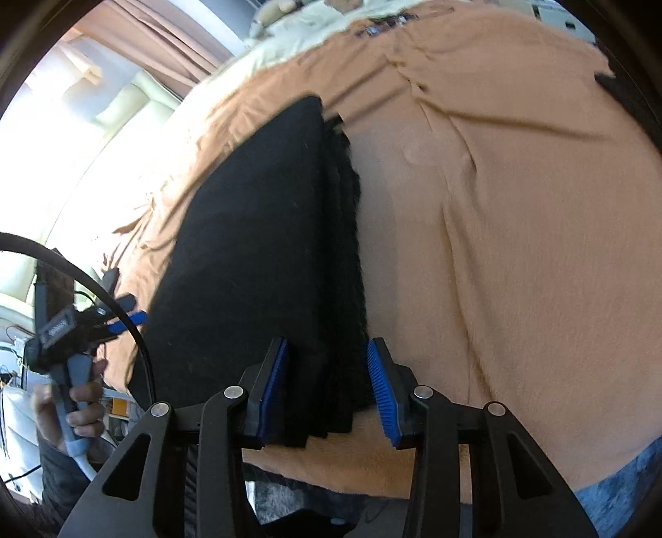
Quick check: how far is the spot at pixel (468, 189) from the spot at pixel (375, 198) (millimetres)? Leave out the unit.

77

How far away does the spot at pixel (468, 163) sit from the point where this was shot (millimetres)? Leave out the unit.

182

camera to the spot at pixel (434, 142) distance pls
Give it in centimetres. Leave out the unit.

20.7

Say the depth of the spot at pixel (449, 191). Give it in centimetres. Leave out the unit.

18.3

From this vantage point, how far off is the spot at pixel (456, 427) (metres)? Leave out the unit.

0.062

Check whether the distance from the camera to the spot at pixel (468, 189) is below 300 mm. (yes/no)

Yes.

